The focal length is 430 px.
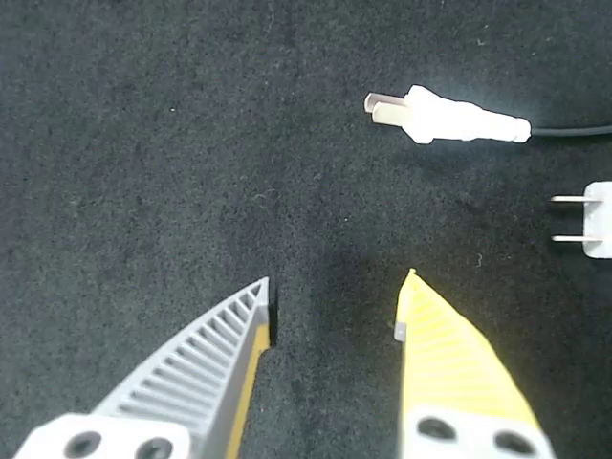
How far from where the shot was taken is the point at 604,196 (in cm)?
14.0

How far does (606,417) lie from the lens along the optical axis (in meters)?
0.14

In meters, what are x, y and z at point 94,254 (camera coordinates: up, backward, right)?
(-0.011, -0.160, -0.074)

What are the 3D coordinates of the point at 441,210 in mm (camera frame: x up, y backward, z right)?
(4, -150, 50)

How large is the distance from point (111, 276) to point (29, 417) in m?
0.06

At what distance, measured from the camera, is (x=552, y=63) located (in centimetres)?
14.9

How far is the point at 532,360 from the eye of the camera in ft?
0.48

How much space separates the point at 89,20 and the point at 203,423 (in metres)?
0.15

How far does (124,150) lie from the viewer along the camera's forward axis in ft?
0.52

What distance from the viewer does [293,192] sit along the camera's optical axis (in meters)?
0.15

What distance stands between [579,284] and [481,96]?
7.1 centimetres

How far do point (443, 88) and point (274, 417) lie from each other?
0.421ft

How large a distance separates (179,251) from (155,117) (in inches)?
1.96

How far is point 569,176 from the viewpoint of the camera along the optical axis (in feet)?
0.48

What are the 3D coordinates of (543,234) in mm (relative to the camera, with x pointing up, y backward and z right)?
(-4, -147, 83)

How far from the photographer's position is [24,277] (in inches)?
6.36

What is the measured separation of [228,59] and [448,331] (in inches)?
4.62

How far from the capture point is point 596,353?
0.14 m
